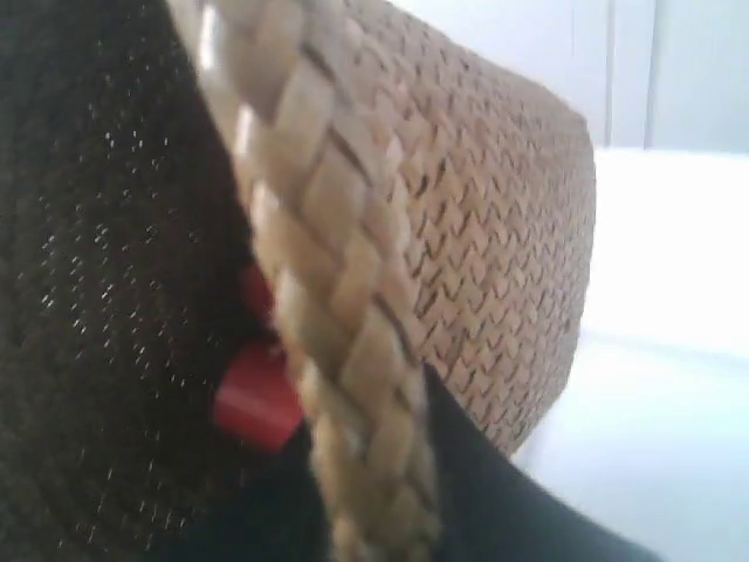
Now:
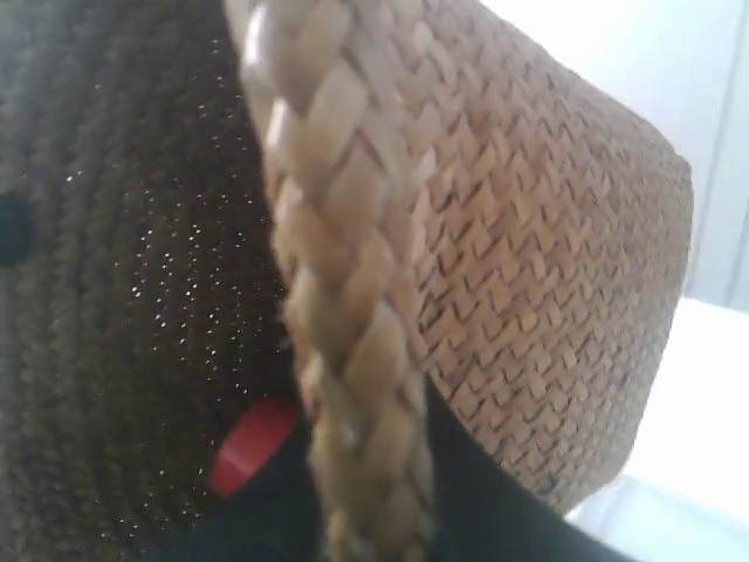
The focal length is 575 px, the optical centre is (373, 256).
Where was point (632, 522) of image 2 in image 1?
[583, 417]
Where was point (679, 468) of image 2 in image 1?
[627, 352]
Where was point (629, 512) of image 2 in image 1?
[578, 407]
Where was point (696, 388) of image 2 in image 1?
[637, 265]
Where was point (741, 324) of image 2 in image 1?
[678, 192]
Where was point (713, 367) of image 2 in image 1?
[653, 240]
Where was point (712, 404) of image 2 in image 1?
[655, 279]
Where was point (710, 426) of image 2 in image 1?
[656, 303]
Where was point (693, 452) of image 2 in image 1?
[640, 333]
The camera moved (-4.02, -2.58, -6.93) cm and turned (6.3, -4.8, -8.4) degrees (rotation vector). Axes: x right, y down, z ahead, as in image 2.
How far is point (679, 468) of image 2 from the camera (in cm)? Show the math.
In image 1: (627, 352)
Lens distortion: small
With the camera's turn undone = (627, 352) rotated by (-6.3, 4.8, 8.4) degrees = (672, 467)
Disparity in x = 672 - 679 = -7 px, too small to triangulate
Estimated depth ≈ 48.4 cm
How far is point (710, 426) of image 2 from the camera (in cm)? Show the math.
In image 1: (656, 303)
Lens distortion: small
With the camera's turn undone = (656, 303) rotated by (-6.3, 4.8, 8.4) degrees = (709, 419)
Disparity in y = 419 - 426 = -7 px, too small to triangulate
Estimated depth ≈ 51.4 cm
